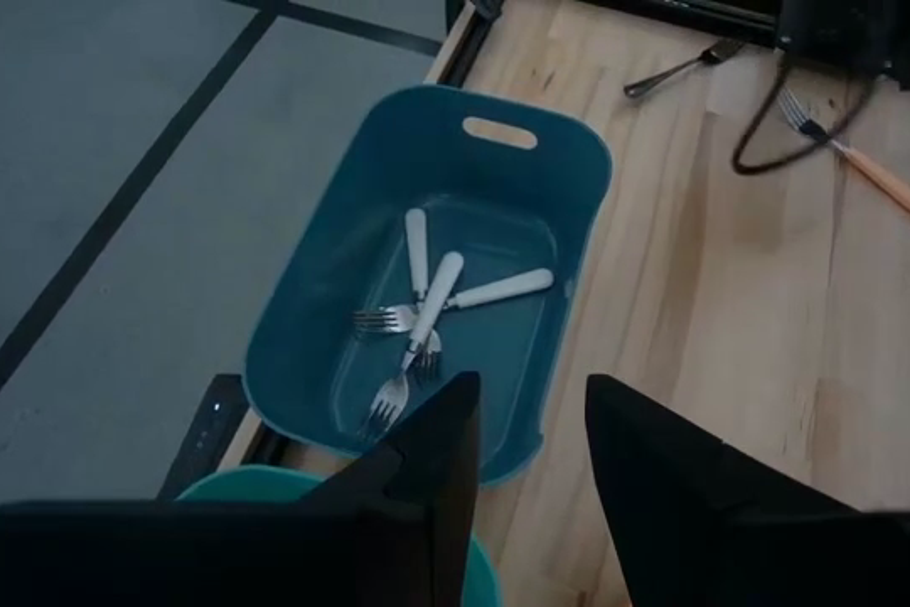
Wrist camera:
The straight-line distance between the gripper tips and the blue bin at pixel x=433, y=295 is 35.2 cm.
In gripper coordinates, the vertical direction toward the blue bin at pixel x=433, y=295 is down.
